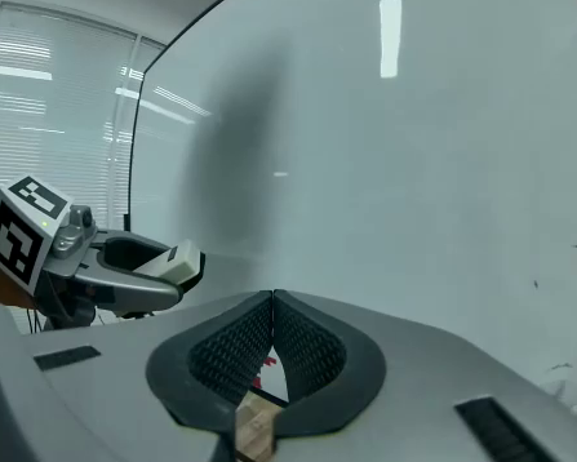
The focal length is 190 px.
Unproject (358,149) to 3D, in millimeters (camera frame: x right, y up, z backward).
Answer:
(79, 89, -197)

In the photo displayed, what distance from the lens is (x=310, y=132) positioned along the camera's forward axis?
0.221m

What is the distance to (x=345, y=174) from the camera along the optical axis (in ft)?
0.688

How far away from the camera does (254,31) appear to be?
23.3 centimetres

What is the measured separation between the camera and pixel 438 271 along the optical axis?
176 mm

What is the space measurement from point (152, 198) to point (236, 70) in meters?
0.387

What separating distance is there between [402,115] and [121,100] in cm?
137.6

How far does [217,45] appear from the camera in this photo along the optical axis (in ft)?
0.919

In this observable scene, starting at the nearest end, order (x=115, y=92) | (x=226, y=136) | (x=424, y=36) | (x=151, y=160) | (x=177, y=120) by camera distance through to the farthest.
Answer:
(x=424, y=36) < (x=226, y=136) < (x=177, y=120) < (x=151, y=160) < (x=115, y=92)

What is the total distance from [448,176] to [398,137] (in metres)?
0.065

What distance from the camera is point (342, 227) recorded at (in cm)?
22.1

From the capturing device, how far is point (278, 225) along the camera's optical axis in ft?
0.866

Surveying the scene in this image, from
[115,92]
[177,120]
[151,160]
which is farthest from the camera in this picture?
[115,92]

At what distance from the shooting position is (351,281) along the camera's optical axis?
8.86 inches

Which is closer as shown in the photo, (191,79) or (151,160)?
(191,79)

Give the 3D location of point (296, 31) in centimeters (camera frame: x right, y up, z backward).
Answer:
(1.5, 29.7, -20.0)

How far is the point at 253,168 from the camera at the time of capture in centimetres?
27.1

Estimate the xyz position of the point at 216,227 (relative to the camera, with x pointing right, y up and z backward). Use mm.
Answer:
(-126, 3, -329)

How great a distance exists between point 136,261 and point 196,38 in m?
0.536

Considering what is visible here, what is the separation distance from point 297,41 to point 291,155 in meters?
0.180

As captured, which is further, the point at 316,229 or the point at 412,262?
the point at 316,229

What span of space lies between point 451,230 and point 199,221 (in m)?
0.379
